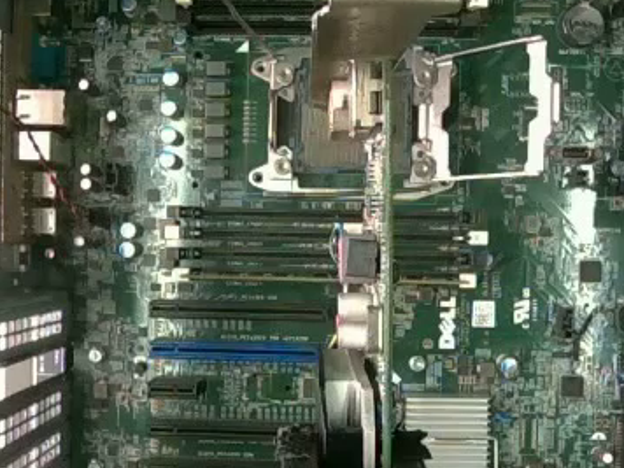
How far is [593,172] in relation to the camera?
34.3cm

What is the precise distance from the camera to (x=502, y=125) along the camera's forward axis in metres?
0.347

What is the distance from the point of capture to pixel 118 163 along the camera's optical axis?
35.5cm

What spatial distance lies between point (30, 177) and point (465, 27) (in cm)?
22.7

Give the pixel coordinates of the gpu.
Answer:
(363, 330)

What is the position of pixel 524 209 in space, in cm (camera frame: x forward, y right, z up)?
(34.5, 10.7, 1.2)

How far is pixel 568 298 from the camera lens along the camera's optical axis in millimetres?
343

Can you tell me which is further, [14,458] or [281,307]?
[281,307]

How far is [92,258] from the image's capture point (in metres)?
0.356

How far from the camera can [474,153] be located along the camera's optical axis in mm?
347

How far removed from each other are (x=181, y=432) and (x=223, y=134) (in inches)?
5.95

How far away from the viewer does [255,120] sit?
0.353m

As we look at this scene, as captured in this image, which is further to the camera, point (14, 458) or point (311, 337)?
point (311, 337)

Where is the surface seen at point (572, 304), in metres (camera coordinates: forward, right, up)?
(0.343, 0.130, -0.035)

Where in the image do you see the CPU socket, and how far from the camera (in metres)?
[428, 125], 0.340 metres

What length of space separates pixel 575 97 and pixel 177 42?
0.201m

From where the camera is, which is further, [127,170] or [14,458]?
[127,170]

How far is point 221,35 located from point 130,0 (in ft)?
0.159

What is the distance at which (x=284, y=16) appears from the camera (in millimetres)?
353
